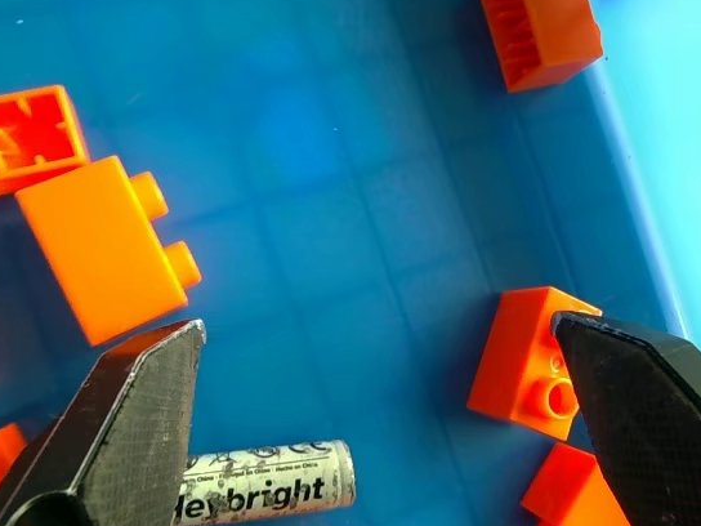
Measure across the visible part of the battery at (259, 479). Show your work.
True size ~ 1.5 cm
Edges: (256, 449), (264, 517)
Size in pixels = sqrt((264 - 256)**2 + (517 - 449)**2) = 68 px
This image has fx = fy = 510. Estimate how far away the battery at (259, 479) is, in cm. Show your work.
Depth = focal length * true size / size in pixels = 510 * 1.5 / 68 = 11.2 cm
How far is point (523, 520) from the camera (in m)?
0.139
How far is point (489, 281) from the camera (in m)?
0.140
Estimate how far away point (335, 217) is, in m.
0.133
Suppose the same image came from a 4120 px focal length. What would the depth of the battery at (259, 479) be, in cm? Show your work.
Depth = focal length * true size / size in pixels = 4120 * 1.5 / 68 = 90.9 cm
